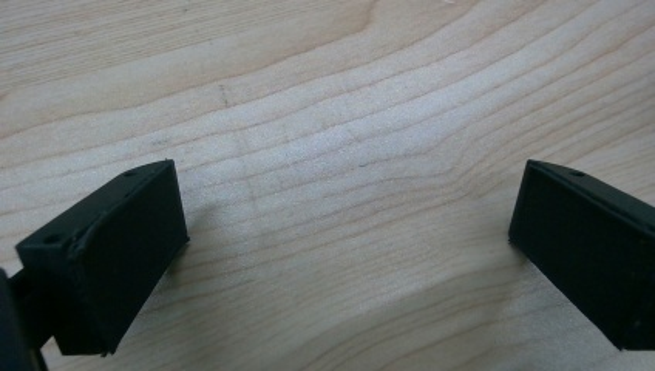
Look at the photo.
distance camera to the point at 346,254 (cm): 10
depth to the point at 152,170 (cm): 7
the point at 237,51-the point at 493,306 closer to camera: point at 493,306
